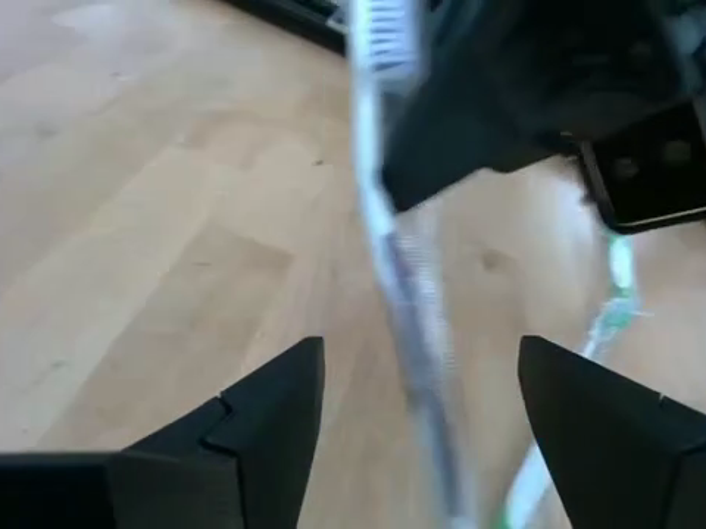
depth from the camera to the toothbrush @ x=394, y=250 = 11.0 centimeters
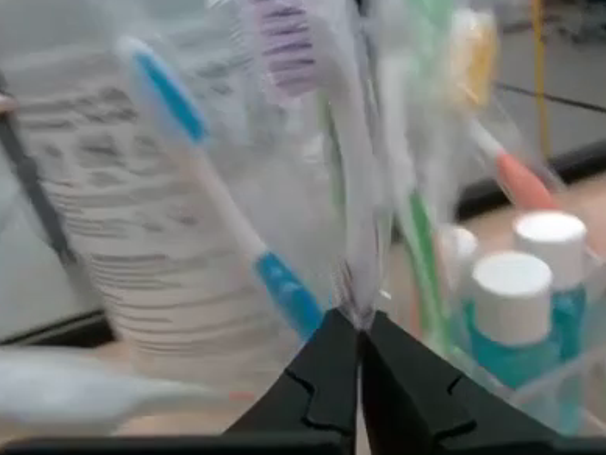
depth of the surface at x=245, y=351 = 18.0 centimeters
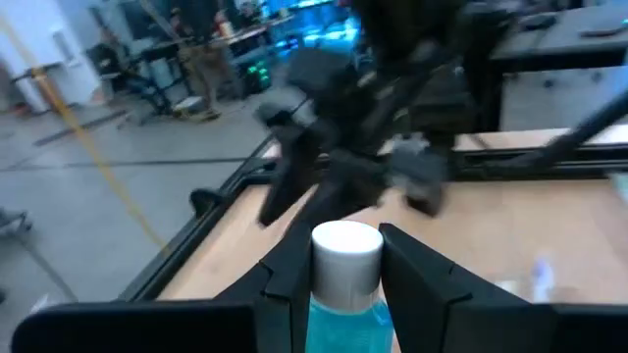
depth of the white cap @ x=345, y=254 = 8.9 centimeters
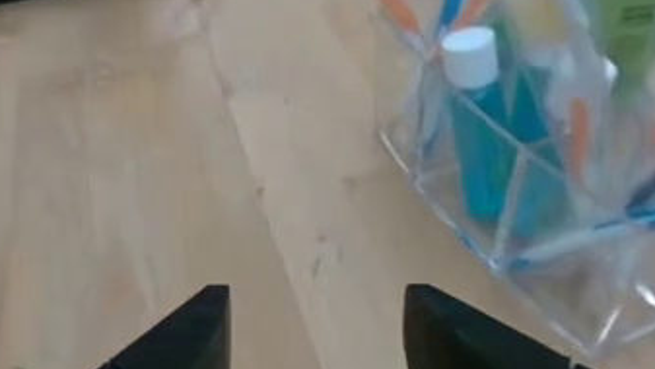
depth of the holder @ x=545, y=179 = 26.8 centimeters
